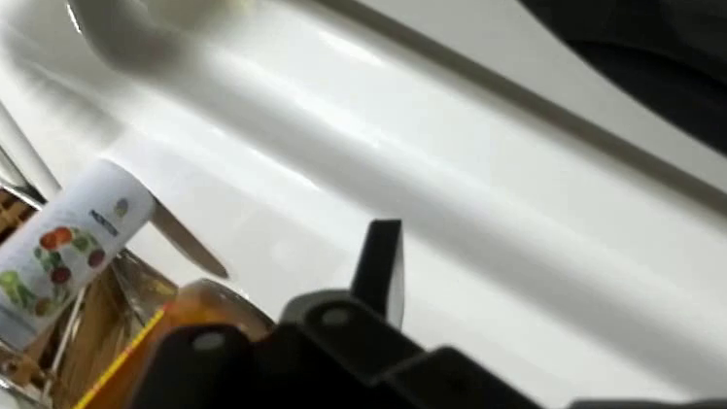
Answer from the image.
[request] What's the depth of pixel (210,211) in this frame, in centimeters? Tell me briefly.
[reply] The depth of pixel (210,211) is 35.3 cm.
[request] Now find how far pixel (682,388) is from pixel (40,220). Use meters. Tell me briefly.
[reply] A straight line from pixel (40,220) to pixel (682,388) would be 0.294 m long.
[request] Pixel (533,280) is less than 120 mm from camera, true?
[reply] No.
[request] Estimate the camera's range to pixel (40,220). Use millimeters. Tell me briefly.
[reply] The camera is separated from pixel (40,220) by 363 mm.
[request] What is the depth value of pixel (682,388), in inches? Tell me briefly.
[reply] Pixel (682,388) is at a depth of 9.2 in.
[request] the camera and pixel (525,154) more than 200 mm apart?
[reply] Yes.
